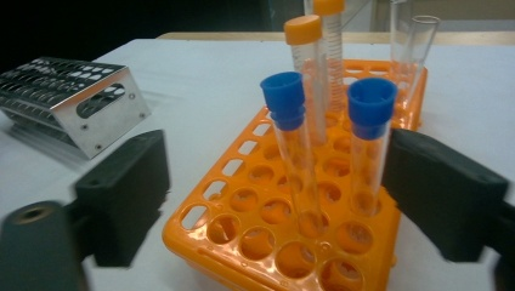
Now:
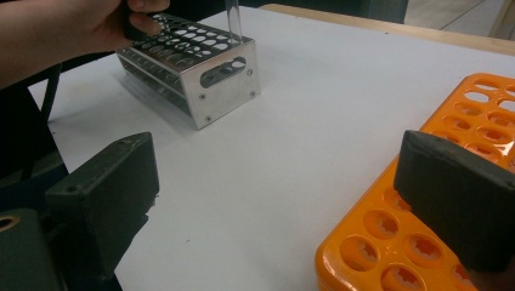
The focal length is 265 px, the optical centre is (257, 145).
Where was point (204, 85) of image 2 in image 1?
[83, 116]
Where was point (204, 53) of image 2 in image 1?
[78, 87]
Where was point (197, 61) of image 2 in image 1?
[69, 95]
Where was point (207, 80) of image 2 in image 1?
[87, 111]
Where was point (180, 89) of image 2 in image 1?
[58, 124]
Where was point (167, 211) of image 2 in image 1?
hidden
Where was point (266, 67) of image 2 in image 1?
[157, 89]
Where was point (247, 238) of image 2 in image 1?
hidden
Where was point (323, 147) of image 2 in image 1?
[203, 146]
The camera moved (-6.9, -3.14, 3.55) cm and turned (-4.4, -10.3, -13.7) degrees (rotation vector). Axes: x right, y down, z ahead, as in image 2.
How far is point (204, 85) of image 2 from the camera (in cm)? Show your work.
Same point in image 1: (83, 116)
Lens distortion: small
With the camera's turn undone = (83, 116) rotated by (4.4, 10.3, 13.7) degrees = (155, 67)
Shift in x = 155 - 204 = -49 px
Pixels from centre = 155 - 257 = -102 px
Depth = (focal length * move right - pixels from centre * move ahead) / shift = (265 * (-6.9) - (-102) * 3.55) / (-49) = (-1828.5 - (-362.1)) / (-49) = -1466.4 / (-49) = 29.9 cm
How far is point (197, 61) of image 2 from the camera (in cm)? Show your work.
Same point in image 1: (69, 95)
Lens distortion: small
With the camera's turn undone = (69, 95) rotated by (4.4, 10.3, 13.7) degrees = (147, 45)
Shift in x = 147 - 197 = -50 px
Pixels from centre = 147 - 257 = -110 px
Depth = (focal length * move right - pixels from centre * move ahead) / shift = (265 * (-6.9) - (-110) * 3.55) / (-50) = (-1828.5 - (-390.5)) / (-50) = -1438 / (-50) = 28.8 cm
